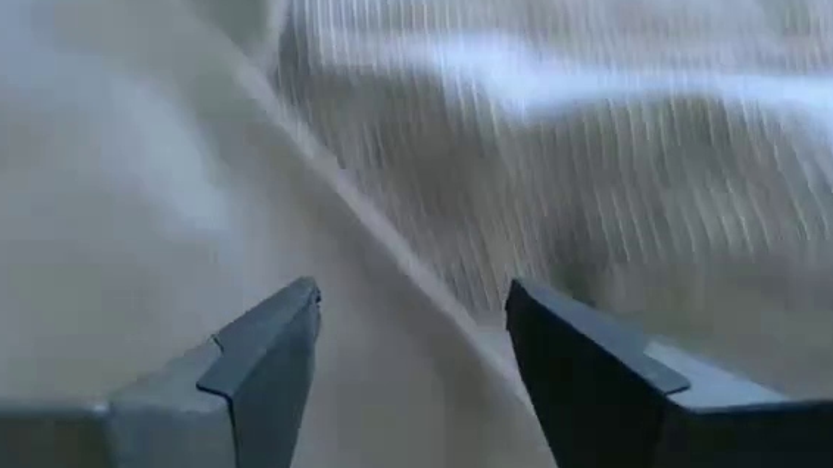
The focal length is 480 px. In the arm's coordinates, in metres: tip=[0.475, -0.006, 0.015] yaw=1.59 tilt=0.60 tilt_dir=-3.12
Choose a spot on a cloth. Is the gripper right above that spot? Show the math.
Cloth: at (411, 128)
Spot straight below the gripper: (415, 315)
Offset right in the image ≈ -0.002 m
Offset up in the image ≈ 0.062 m
Image right, in the arm's axes = (cos(yaw), sin(yaw)) = (cos(1.59), sin(1.59)) = (-0.019, 1.000)
Image up, in the arm's axes = (-sin(yaw), cos(yaw)) = (-1.000, -0.019)
Move = offset right · image right + offset up · image up = -0.002 · (-0.019, 1.000) + 0.062 · (-1.000, -0.019) = (-0.062, -0.003) m
Target = tip + move = (0.475, -0.006) + (-0.062, -0.003) = (0.413, -0.009) m
Distance to move = √((-0.062)² + (-0.003)²) = 0.062 m
Lined up (within 0.02 m)? 0.062 ≥ 0.02, so no
